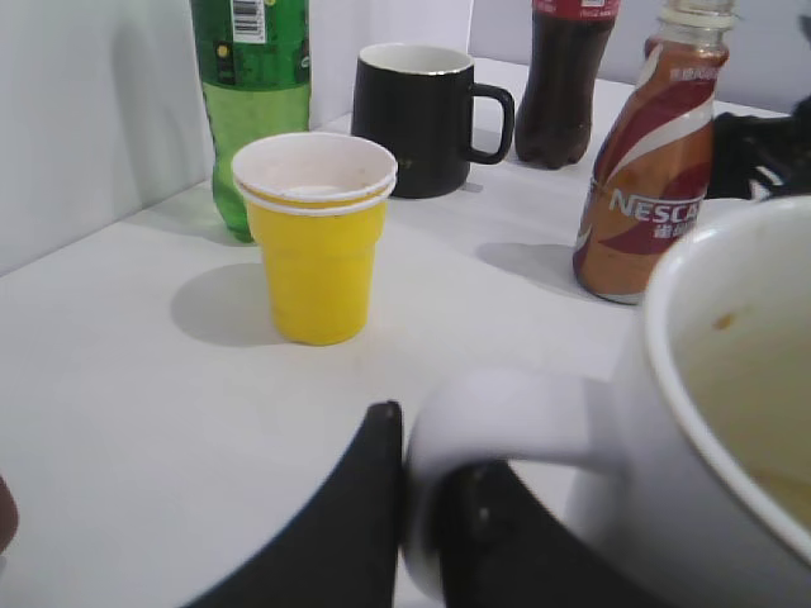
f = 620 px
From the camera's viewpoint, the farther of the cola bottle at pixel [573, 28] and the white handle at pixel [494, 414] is the cola bottle.
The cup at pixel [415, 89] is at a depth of 0.403 m.
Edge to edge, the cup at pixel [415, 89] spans 0.111 m.
